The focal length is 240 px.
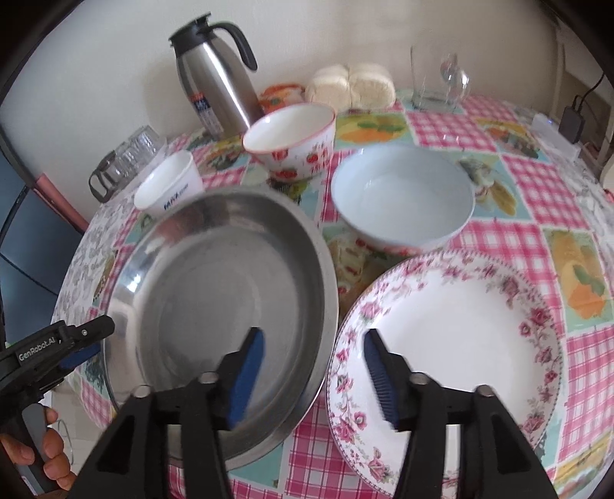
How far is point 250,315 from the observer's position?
0.558 ft

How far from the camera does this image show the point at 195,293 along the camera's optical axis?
19.2 centimetres

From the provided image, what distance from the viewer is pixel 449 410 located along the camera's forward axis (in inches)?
2.39

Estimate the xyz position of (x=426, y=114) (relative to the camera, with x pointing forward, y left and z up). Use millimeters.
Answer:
(290, -187, 255)

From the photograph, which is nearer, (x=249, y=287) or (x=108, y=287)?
(x=249, y=287)

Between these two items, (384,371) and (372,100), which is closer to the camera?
(384,371)

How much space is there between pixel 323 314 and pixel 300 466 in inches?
4.86

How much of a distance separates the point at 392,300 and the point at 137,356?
0.754 ft

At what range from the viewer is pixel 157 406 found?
6.1 centimetres

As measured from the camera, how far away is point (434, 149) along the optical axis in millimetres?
243

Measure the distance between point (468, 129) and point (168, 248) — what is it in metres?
0.432

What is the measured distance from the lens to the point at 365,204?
19.2cm

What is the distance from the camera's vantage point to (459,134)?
24.8cm

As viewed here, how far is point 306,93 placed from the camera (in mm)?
307

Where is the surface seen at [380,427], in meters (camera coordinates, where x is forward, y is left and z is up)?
(0.129, -0.047, -0.106)

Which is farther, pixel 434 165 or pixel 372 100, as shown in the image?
pixel 372 100

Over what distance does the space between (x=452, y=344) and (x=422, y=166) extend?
0.151m
